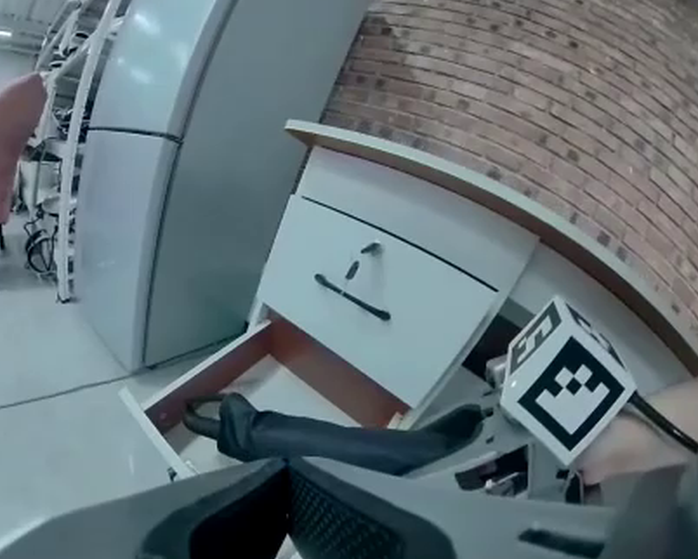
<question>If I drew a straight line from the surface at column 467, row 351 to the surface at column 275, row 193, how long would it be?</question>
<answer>The surface at column 467, row 351 and the surface at column 275, row 193 sit about 77.0cm from each other.</answer>
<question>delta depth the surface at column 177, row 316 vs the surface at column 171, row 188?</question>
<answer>Seen from the camera, the surface at column 177, row 316 lies further off than the surface at column 171, row 188 by about 17.0cm.</answer>
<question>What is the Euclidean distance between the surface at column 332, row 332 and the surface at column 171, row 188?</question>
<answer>The surface at column 332, row 332 and the surface at column 171, row 188 sit about 48.6cm from each other.</answer>
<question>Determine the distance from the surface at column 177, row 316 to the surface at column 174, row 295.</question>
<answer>Measured in 3D, the distance from the surface at column 177, row 316 to the surface at column 174, row 295 is 8.3cm.</answer>
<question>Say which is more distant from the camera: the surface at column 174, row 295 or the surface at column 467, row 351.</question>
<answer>Depth comparison of the surface at column 174, row 295 and the surface at column 467, row 351: the farther is the surface at column 174, row 295.</answer>
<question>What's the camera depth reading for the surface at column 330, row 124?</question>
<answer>From the viewpoint of this photo, the surface at column 330, row 124 is 95.6cm away.</answer>
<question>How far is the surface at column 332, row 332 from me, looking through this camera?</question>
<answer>Measured from the camera, the surface at column 332, row 332 is 36.6cm away.</answer>
